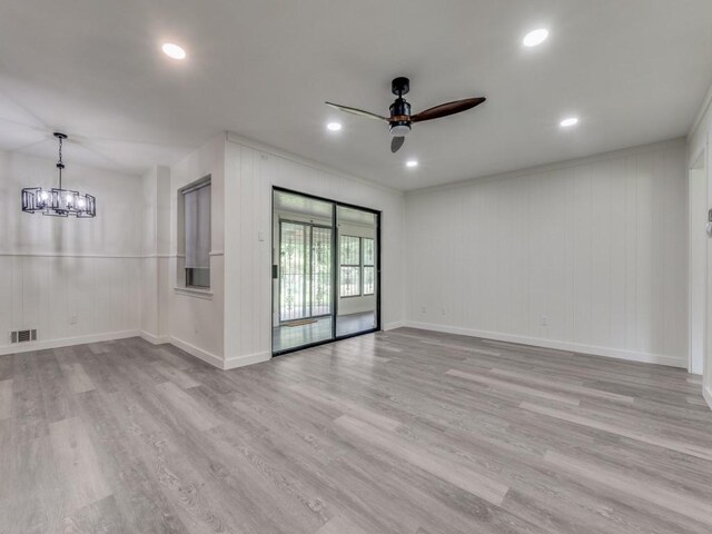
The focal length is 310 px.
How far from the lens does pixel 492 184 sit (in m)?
5.20

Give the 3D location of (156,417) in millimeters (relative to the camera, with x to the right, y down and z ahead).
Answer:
(-1568, 1183, 2467)

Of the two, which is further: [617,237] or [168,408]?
[617,237]

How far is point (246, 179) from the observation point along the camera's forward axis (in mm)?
3803

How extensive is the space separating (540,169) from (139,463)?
5.61 metres

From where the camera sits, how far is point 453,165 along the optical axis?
467 centimetres

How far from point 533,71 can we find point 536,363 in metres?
3.16

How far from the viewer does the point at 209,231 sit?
4129mm

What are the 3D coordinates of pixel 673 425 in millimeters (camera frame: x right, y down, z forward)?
(2385, 1190, 2359)

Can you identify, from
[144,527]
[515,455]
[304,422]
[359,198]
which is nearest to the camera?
[144,527]

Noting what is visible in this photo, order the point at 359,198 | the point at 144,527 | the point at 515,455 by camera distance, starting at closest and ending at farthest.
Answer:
the point at 144,527, the point at 515,455, the point at 359,198

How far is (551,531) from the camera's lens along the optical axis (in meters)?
1.42

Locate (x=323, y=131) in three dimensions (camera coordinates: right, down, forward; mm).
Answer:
(-369, -1518, 3529)

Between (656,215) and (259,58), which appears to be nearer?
(259,58)

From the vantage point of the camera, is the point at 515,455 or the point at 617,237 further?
the point at 617,237

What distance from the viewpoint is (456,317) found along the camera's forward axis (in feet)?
18.3

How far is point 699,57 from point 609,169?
6.94 feet

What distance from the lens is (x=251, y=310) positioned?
3.83 metres

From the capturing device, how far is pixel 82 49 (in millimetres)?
2199

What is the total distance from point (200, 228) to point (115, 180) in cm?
211

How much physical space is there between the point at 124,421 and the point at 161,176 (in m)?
3.80

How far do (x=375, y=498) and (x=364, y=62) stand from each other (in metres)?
2.80

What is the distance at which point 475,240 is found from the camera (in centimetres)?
537
